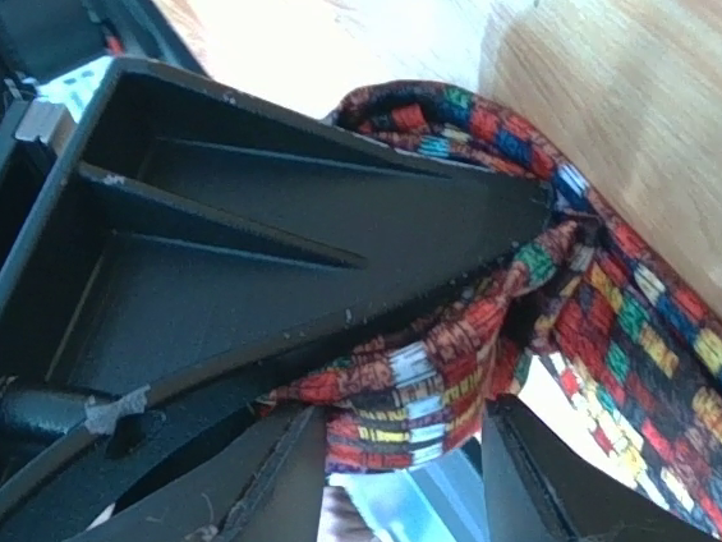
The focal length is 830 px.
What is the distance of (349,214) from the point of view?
14.4cm

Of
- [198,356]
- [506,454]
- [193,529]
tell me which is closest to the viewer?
[193,529]

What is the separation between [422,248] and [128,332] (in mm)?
50

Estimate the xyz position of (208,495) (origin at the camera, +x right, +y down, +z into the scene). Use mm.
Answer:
(-17, 25, 92)

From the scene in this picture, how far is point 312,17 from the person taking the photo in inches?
8.88

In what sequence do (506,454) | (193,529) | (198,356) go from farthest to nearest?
(198,356) → (506,454) → (193,529)

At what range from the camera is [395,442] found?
151 millimetres

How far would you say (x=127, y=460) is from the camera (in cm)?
12.1

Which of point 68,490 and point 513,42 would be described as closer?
point 68,490

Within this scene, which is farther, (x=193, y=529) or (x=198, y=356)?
(x=198, y=356)

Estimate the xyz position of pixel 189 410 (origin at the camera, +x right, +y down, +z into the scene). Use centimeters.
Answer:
(-2.6, 2.1, 12.5)

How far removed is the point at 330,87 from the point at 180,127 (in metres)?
0.098

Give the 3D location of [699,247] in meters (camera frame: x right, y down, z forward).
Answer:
(0.051, -0.004, 0.121)

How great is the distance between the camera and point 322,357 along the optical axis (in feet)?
0.441

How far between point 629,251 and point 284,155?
6.3 cm

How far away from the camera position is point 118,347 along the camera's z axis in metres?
0.133

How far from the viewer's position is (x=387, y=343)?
5.41 inches

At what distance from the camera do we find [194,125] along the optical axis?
0.150 m

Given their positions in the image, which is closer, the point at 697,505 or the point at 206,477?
the point at 206,477

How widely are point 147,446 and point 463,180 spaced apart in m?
0.069

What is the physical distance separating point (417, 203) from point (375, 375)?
31 mm

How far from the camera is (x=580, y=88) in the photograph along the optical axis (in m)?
0.129
